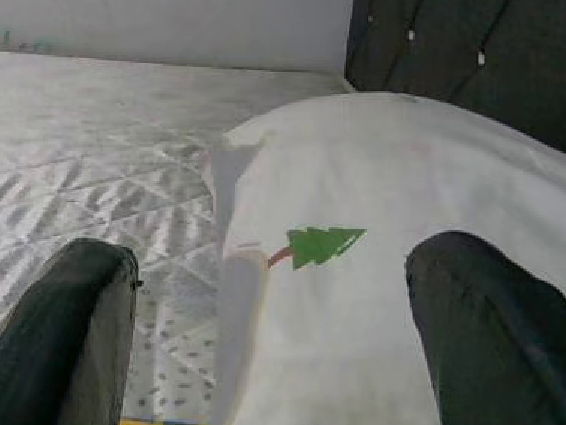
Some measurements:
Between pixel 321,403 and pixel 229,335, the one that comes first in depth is pixel 321,403.
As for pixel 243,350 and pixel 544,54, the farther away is pixel 544,54.
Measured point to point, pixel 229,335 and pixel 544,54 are 18.5in apart.
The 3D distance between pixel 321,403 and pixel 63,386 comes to 8.4in.
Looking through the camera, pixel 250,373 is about 11.4in away.
